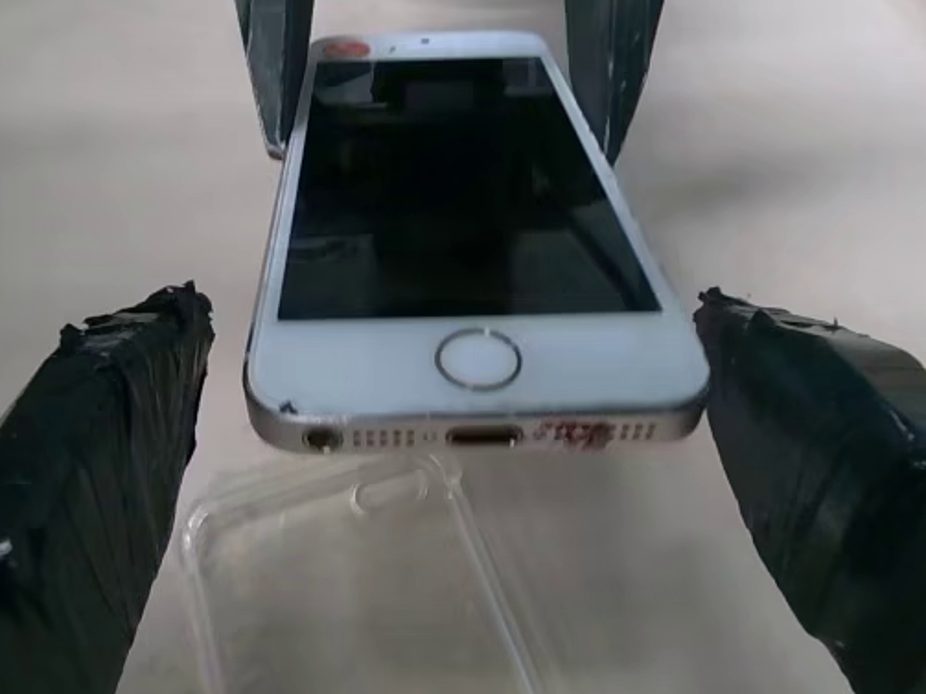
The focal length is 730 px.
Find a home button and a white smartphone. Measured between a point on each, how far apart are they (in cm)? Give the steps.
Home button: at (481, 359), depth: about 9.6 cm
White smartphone: at (464, 291), depth: about 10.7 cm
Gap across the image: about 0.9 cm
Depth gap = 10.7 - 9.6 = 1.1 cm
Distance = sqrt(gap across the image^2 + depth gap^2) = sqrt(0.9^2 + 1.1^2) = 1.4 cm
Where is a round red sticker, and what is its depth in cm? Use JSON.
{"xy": [345, 46], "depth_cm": 16.5}
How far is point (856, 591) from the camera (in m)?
0.07
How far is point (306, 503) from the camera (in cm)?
15.4
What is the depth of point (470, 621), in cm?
14.2
